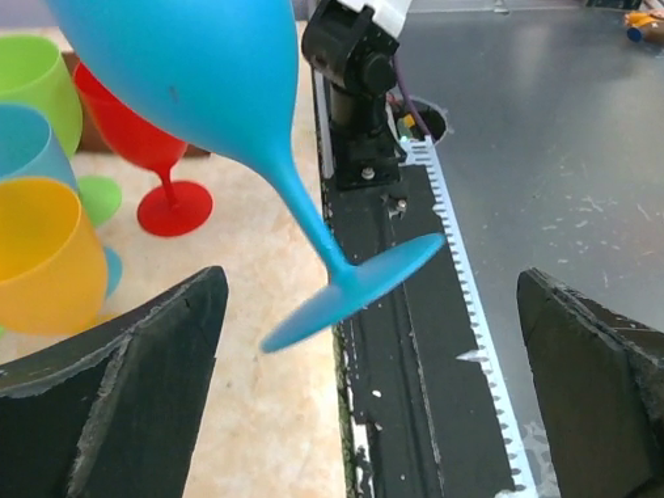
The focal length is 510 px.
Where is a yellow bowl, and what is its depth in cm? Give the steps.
Pixel: (24, 253)
Edges: (25, 178), (25, 332)
Size in the image = 332 - 178 = 154 px
Physical size ≈ 9.5 cm
Depth = focal length · physical size / size in the image = 510 · 9.5 / 154 = 31.5 cm
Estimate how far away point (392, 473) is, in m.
0.37
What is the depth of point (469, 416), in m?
0.40
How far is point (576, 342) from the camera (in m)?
0.11
